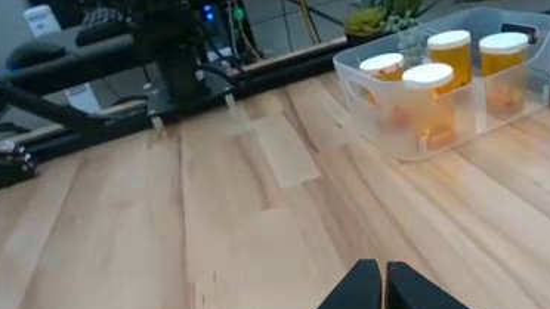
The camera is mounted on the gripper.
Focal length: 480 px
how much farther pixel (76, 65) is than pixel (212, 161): 52 cm
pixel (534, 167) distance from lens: 37 cm
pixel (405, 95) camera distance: 41 cm
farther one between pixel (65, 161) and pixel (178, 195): pixel (65, 161)
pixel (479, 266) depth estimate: 29 cm
